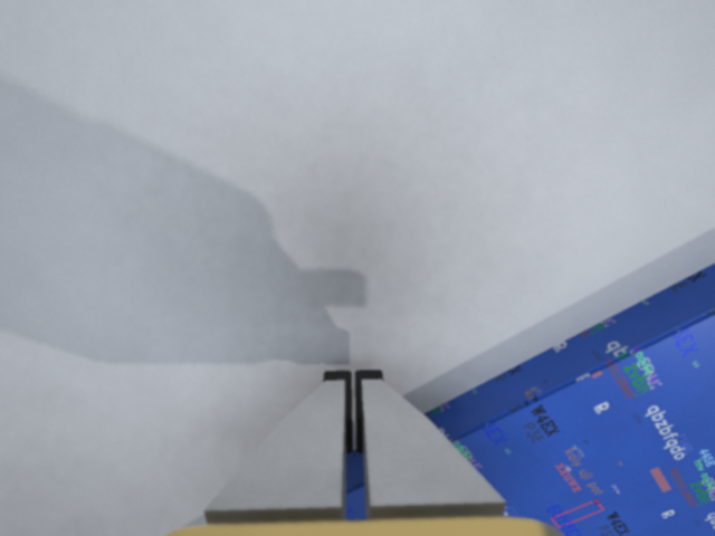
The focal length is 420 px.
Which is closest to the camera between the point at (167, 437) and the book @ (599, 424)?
The book @ (599, 424)
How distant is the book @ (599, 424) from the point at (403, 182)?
Approx. 3.5 in
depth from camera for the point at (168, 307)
Approx. 4.8 in
